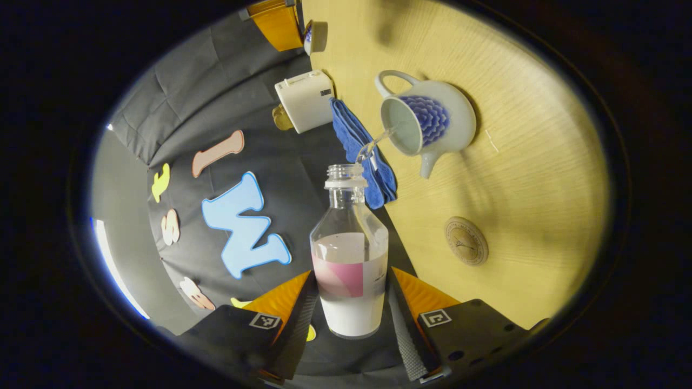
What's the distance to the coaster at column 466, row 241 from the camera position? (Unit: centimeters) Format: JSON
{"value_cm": 21.1}
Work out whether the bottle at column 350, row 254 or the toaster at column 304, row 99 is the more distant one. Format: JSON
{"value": "toaster"}
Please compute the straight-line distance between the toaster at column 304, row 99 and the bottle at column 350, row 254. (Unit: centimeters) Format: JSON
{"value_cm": 51.3}
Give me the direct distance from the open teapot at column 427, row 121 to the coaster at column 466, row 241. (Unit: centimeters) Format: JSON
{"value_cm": 21.6}
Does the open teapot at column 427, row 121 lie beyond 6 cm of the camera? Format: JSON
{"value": true}
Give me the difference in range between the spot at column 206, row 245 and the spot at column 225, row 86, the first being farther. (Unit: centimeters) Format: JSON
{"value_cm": 9.9}
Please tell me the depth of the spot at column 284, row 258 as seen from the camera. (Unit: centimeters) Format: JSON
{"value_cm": 48.4}
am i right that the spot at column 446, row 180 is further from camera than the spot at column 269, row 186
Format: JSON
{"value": false}
